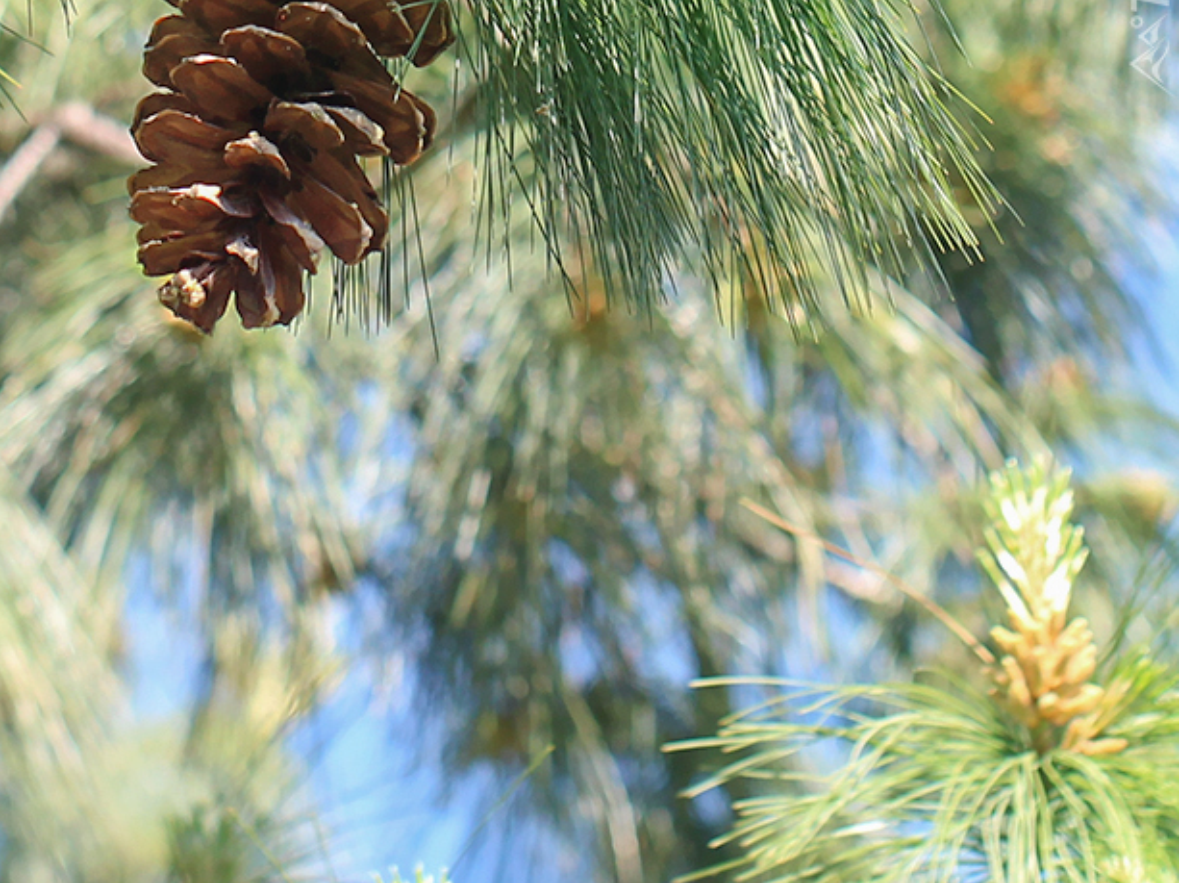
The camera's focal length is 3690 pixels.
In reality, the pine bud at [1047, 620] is 3 centimetres wide.
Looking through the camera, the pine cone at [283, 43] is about 88 centimetres away.
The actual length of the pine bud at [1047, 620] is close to 9 centimetres.
